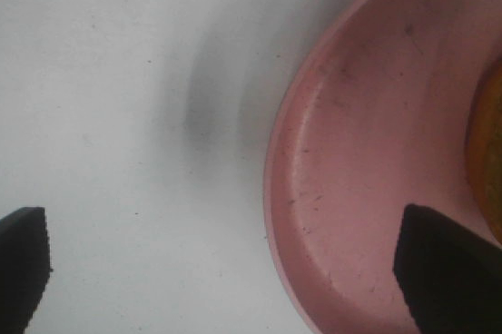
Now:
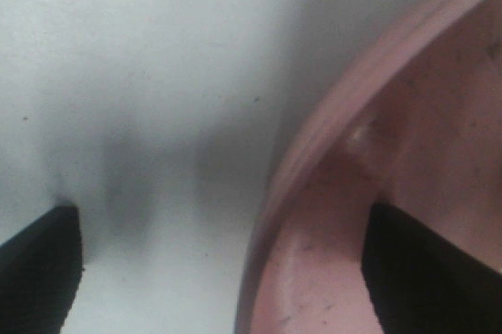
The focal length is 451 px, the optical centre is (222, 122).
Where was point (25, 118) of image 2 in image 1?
[150, 60]
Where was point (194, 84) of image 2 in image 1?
[244, 44]
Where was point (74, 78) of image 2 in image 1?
[179, 37]
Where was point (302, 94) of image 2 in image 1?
[304, 53]
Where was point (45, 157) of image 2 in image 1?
[157, 84]
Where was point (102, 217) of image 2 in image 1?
[184, 126]
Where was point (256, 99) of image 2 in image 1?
[278, 55]
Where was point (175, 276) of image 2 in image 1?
[224, 171]
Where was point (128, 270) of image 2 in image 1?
[195, 165]
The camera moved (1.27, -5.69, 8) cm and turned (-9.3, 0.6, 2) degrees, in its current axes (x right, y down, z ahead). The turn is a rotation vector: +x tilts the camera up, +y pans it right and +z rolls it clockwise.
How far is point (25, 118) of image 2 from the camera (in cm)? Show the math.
Match in image 1: (150, 60)
Lens distortion: small
Corrected for the turn = (150, 60) rotated by (9.3, -0.6, -2) degrees = (139, -14)
Parallax in y = -14 − 118 = -132 px
Pixels from centre = -14 − 122 = -136 px
Depth = (focal length × move down − pixels from centre × move ahead) / parallax = (451 × (-5.69) − (-136) × 8) / (-132) = (-2566.19 − (-1088)) / (-132) = -1478.19 / (-132) = 11.2 cm
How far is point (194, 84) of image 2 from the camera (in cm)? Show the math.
Match in image 1: (244, 44)
Lens distortion: small
Corrected for the turn = (244, 44) rotated by (9.3, -0.6, -2) degrees = (236, -35)
Parallax in y = -35 − 84 = -119 px
Pixels from centre = -35 − 122 = -157 px
Depth = (focal length × move down − pixels from centre × move ahead) / parallax = (451 × (-5.69) − (-157) × 8) / (-119) = (-2566.19 − (-1256)) / (-119) = -1310.19 / (-119) = 11.0 cm
